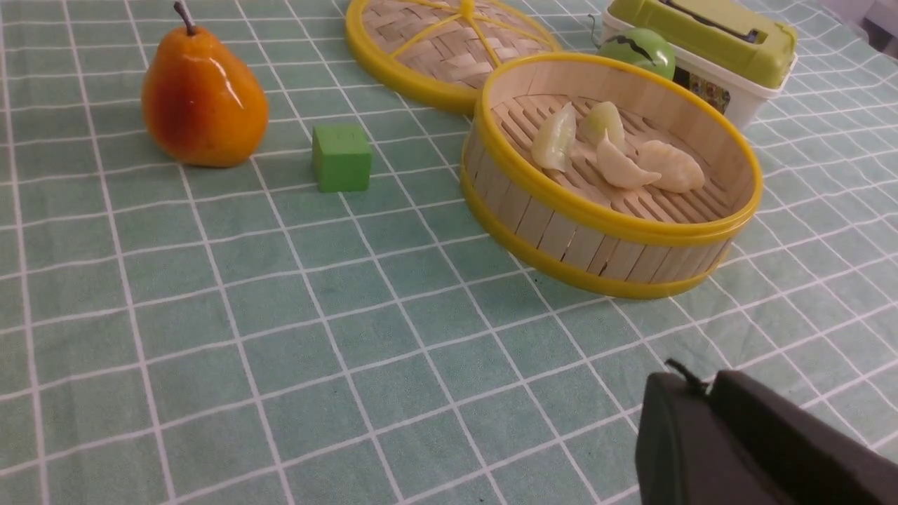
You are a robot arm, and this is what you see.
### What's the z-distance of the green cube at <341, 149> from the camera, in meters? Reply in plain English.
Along the camera's viewing axis, the green cube at <341, 149> is 0.454 meters out.

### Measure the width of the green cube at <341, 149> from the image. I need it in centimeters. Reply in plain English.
The physical width of the green cube at <341, 149> comes out to 4.2 centimeters.

